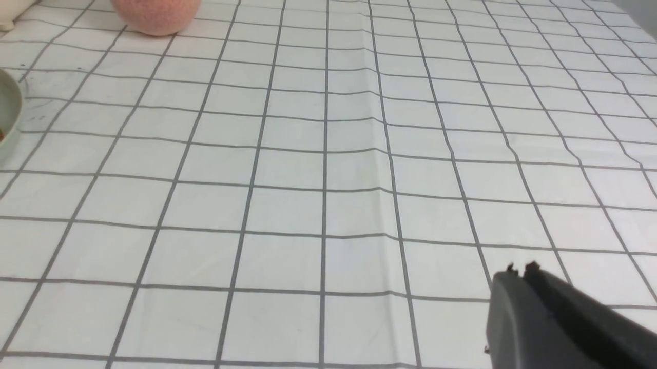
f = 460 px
Operator: which one closer to camera, the surface at (160, 90) or the surface at (364, 170)?
Robot: the surface at (364, 170)
Operator: Tell me the distance between the surface at (160, 90) and the surface at (395, 188). No need to be exact.
Robot: 20 centimetres
Operator: How far would I have to move to get from the surface at (241, 70) to the surface at (143, 232) in a straight line? No need to be exact.
Robot: 19 centimetres
Operator: For the surface at (218, 54) and the surface at (395, 188), which is farther from the camera?
Robot: the surface at (218, 54)
Operator: How far back from the lens is the surface at (241, 70)? No need to be exact.
Robot: 40 centimetres
